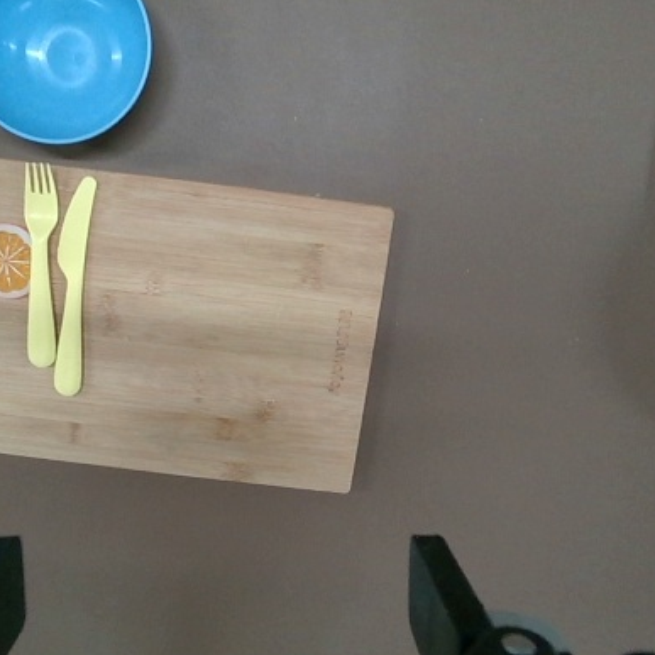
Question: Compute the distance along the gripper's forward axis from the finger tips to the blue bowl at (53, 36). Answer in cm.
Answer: 34.2 cm

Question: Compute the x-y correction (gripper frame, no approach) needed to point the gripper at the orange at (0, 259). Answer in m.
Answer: left 0.191 m, then up 0.064 m

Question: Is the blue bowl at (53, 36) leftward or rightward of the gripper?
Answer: left

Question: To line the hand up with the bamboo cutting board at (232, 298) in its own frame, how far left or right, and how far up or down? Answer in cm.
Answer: left 1.1 cm, then up 3.3 cm

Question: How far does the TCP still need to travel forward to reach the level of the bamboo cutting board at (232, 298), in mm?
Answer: 356 mm

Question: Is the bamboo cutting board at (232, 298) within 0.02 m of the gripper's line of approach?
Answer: no

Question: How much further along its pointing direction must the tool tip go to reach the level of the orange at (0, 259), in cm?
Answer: 34.9 cm

